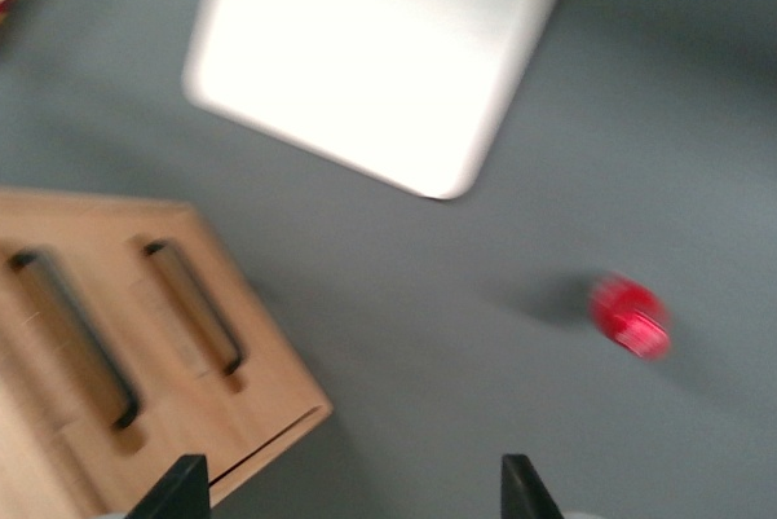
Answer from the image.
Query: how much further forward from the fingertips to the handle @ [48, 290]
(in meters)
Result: about 0.242m
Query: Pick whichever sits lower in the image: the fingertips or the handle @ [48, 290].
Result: the fingertips
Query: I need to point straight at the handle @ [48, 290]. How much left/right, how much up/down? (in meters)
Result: left 0.256m, up 0.024m
